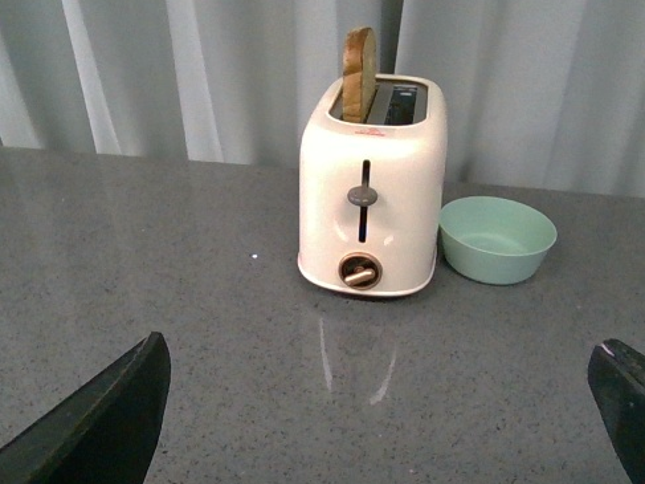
Question: What's the depth of the spot at pixel (x=323, y=411) in this frame, in cm?
Answer: Around 39.4 centimetres

Question: Quick sanity check: the spot at pixel (x=454, y=52) more than 200 centimetres out from the camera? (Y/N)
Answer: N

Question: Could you estimate how far the spot at pixel (x=296, y=455) is from the camera, in cm?
Answer: Around 36.2 centimetres

Question: the camera and the spot at pixel (x=522, y=325) less than 28 centimetres apart? (Y/N)
Answer: N

Question: how far away is the spot at pixel (x=278, y=293) from the camera in this shot
I need it in cm.
Answer: Around 51.9 centimetres

Question: Let me know the depth of the spot at pixel (x=616, y=289). I need it in cm.
Answer: Around 52.8 centimetres

Question: Give the depth of the spot at pixel (x=570, y=199) relative to the camera. I need it in cm.
Answer: Around 70.3 centimetres

Question: If I drew a straight line from the spot at pixel (x=616, y=289) to the spot at pixel (x=323, y=411), how long would it be, in cm?
Answer: Around 33.5 centimetres

